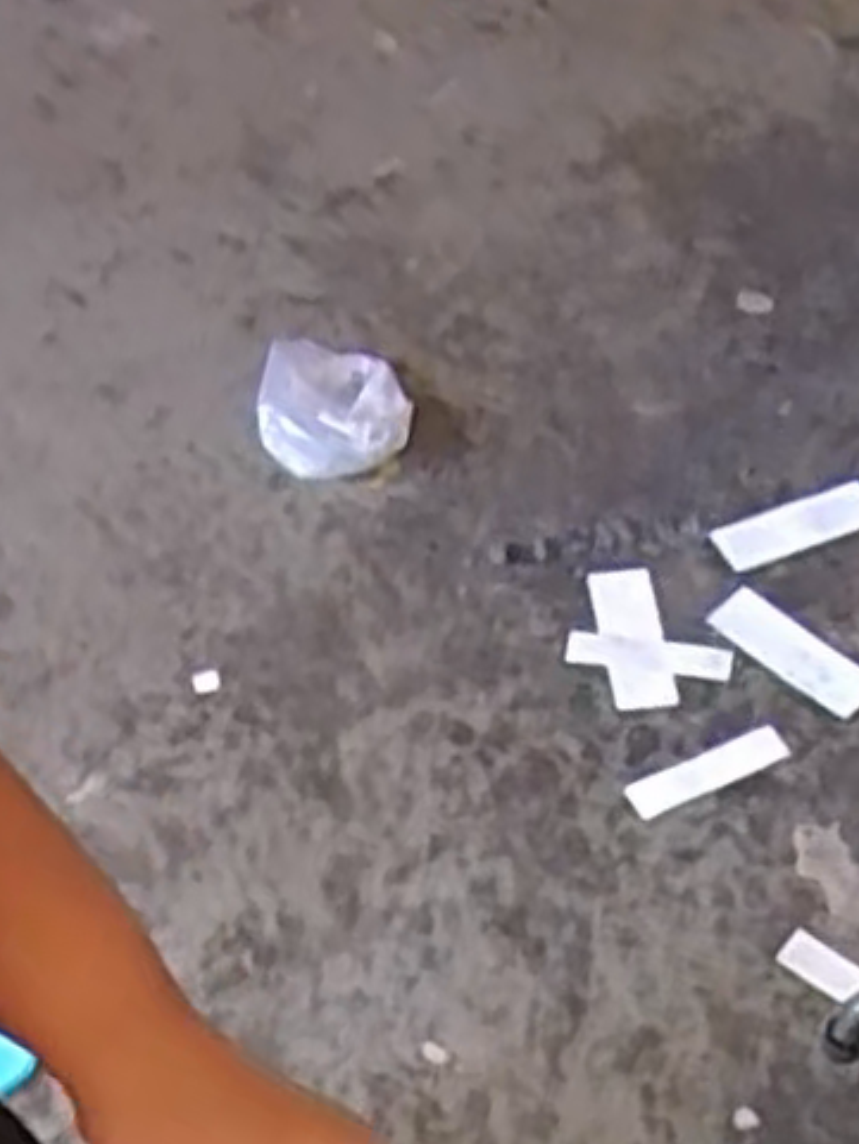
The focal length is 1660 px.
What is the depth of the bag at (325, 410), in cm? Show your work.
Edges: (255, 409), (414, 409)
Physical size ≈ 17.5 cm
Apparent size = 414 - 255 = 159 px
Distance from the camera = focal length * physical size / apparent size = 1660 * 17.5 / 159 = 182.7 cm
